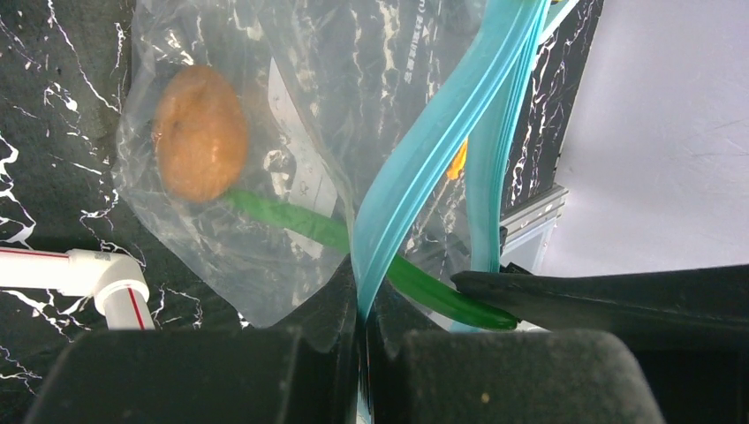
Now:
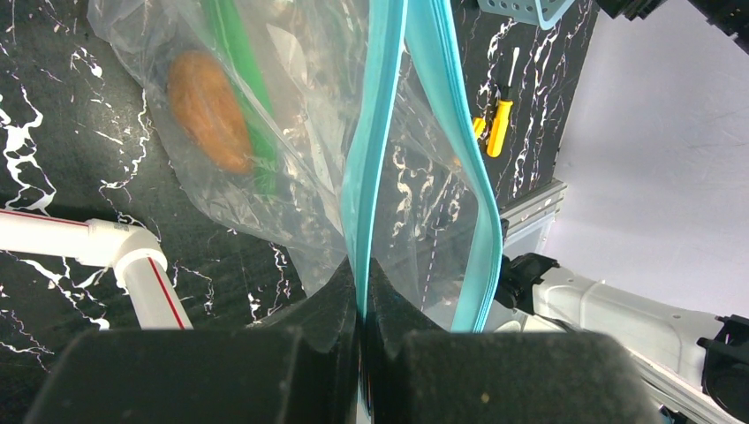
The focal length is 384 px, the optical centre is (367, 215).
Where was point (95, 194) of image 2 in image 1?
[76, 224]
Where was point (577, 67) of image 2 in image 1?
[577, 73]
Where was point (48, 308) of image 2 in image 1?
[33, 335]
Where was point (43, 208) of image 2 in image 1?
[24, 241]
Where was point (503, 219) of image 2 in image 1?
[502, 227]
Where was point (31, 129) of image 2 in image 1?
[7, 165]
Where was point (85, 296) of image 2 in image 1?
[70, 322]
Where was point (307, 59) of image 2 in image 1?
[296, 80]
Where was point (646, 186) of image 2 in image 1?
[649, 194]
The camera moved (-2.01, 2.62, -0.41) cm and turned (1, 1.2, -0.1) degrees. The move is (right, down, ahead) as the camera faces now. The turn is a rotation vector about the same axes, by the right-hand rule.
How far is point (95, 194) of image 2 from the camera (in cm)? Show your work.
Match in image 1: (76, 224)
Lens distortion: small
With the camera's turn undone = (76, 224) rotated by (-1, -1.2, 0.1) degrees = (63, 230)
Disparity in y = 230 − 194 = 36 px
Pixels from centre = 230 − 215 = 15 px
Depth = (focal length × move down − pixels from centre × move ahead) / disparity = (384 × 2.62 − 15 × (-0.41)) / 36 = (1006.08 − (-6.15)) / 36 = 1012.23 / 36 = 28.1 cm
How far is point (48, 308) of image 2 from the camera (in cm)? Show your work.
Match in image 1: (33, 335)
Lens distortion: small
With the camera's turn undone = (33, 335) rotated by (-1, -1.2, 0.1) degrees = (16, 344)
Disparity in y = 344 − 308 = 36 px
Pixels from centre = 344 − 215 = 129 px
Depth = (focal length × move down − pixels from centre × move ahead) / disparity = (384 × 2.62 − 129 × (-0.41)) / 36 = (1006.08 − (-52.89)) / 36 = 1058.97 / 36 = 29.4 cm
